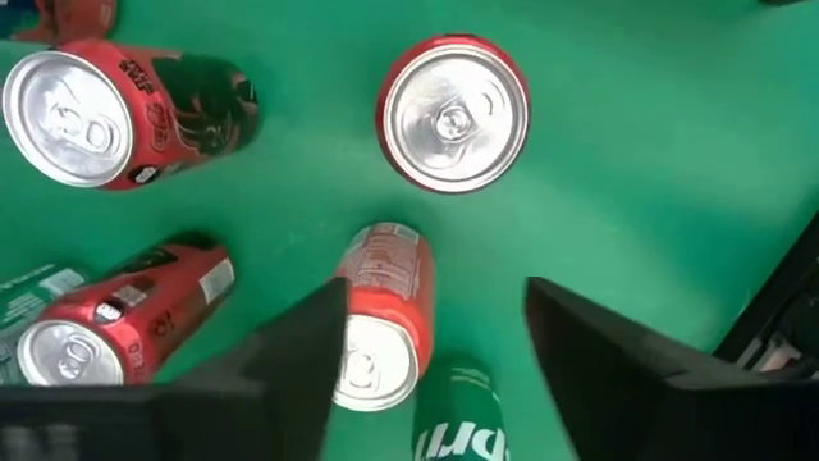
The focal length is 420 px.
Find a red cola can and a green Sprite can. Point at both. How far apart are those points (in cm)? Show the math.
Red cola can: at (104, 337), depth ≈ 20.5 cm
Green Sprite can: at (458, 420), depth ≈ 26.6 cm
Gap in the image plane ≈ 19.7 cm
Depth gap = 26.6 − 20.5 = 6.1 cm
Total distance = √(gap in the image plane² + depth gap²) = √(19.7² + 6.1²) = 20.6 cm
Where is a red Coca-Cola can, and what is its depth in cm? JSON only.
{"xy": [388, 264], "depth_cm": 22.7}
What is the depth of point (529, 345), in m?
0.329
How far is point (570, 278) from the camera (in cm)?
30.8
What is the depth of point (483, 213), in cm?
29.7
